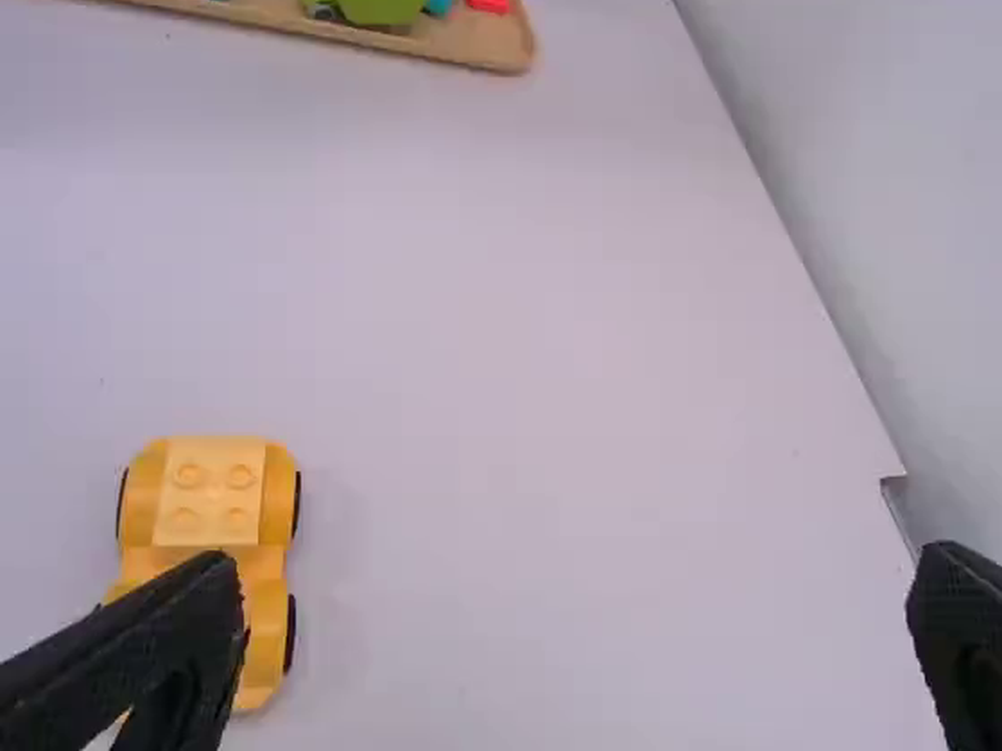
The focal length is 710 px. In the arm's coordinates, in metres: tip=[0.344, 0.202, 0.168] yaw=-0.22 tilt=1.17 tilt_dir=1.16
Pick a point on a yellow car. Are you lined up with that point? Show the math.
Yellow car: at (212, 499)
Going straight down, the gripper lands: below the picture
Offset right in the picture ≈ -0.064 m
Offset up in the picture ≈ 0.073 m
Picture right, in the arm's axes = (cos(yaw), sin(yaw)) = (cos(-0.22), sin(-0.22)) = (0.976, -0.218)
Picture up, in the arm's axes = (-sin(yaw), cos(yaw)) = (0.218, 0.976)
Move = offset right * picture right + offset up * picture up = -0.064 * (0.976, -0.218) + 0.073 * (0.218, 0.976) = (-0.047, 0.085) m
New position = tip + move = (0.344, 0.202) + (-0.047, 0.085) = (0.297, 0.287) m
Distance to move = sqrt((-0.047)^2 + 0.085^2) = 0.097 m
Lined up (within 0.02 m)? 0.097 >= 0.02, so no
